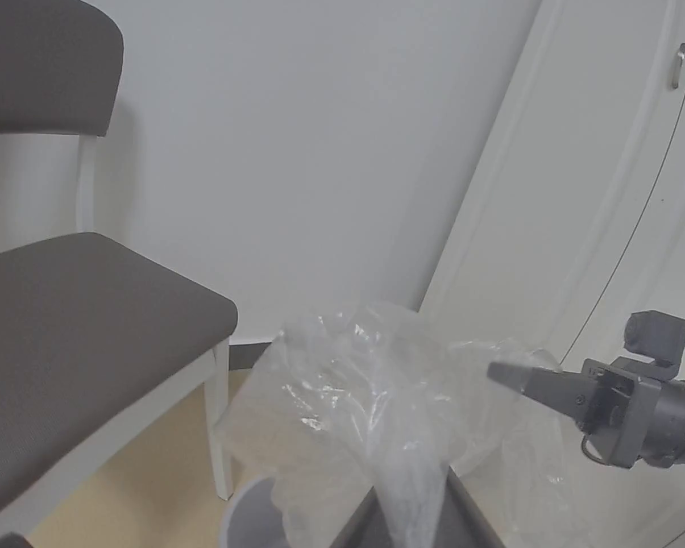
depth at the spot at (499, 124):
0.597 m
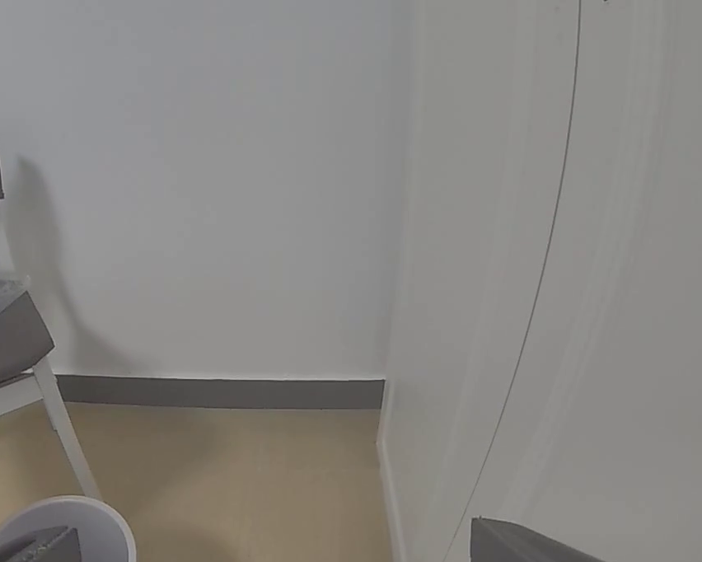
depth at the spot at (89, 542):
0.485 m
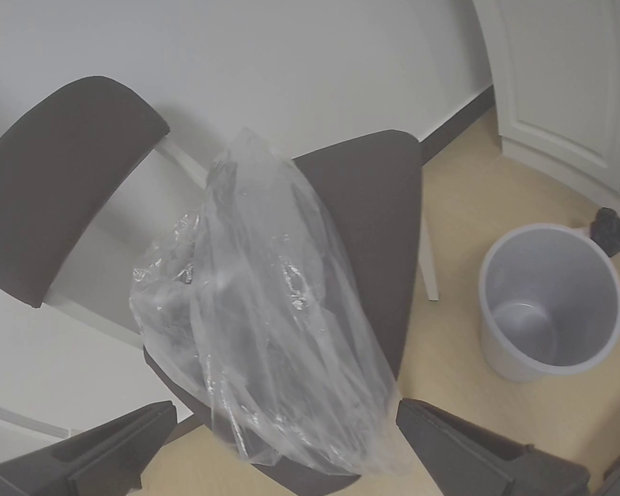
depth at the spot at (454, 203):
0.704 m
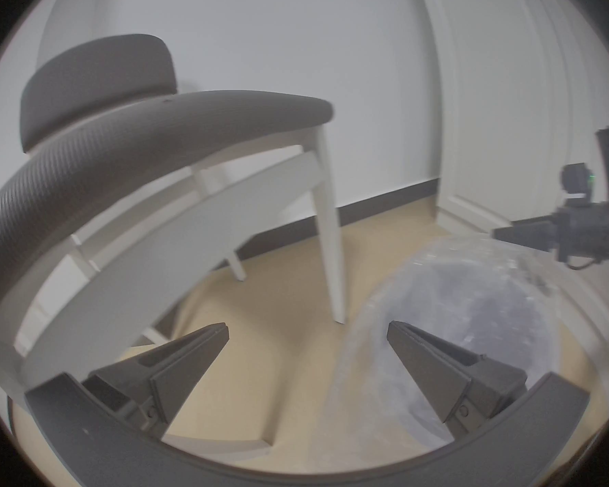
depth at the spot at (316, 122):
0.145 m
